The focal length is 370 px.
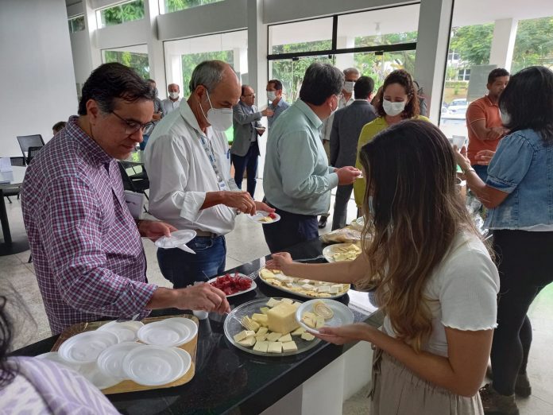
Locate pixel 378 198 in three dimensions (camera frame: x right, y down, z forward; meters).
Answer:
(0.26, -0.02, 0.96)

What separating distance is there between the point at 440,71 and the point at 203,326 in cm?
460

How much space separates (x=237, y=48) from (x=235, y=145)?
2.77 metres

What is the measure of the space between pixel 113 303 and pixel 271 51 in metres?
6.57

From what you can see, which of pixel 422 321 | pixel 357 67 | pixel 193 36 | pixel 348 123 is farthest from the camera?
pixel 193 36

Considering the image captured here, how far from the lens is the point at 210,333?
116cm

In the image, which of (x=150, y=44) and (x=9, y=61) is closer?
(x=9, y=61)

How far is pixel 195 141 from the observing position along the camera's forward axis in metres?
1.70

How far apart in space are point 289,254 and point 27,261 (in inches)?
132

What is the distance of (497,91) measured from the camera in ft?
11.3

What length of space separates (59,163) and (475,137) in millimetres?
3498

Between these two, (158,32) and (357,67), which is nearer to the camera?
(357,67)

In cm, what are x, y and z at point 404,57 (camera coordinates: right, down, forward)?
(172, -202, 498)

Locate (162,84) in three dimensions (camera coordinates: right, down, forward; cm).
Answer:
(-277, -298, 897)

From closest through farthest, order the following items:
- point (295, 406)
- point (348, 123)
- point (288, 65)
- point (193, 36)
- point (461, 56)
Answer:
point (295, 406) → point (348, 123) → point (461, 56) → point (288, 65) → point (193, 36)

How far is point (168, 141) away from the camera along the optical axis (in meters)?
1.58

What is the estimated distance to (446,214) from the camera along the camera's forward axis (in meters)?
0.90

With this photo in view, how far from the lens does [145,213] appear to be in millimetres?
1749

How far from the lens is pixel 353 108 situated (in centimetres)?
382

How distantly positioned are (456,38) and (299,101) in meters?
3.62

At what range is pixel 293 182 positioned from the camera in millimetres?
1927

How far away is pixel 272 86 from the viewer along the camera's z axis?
5.64m

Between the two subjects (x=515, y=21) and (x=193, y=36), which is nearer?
(x=515, y=21)
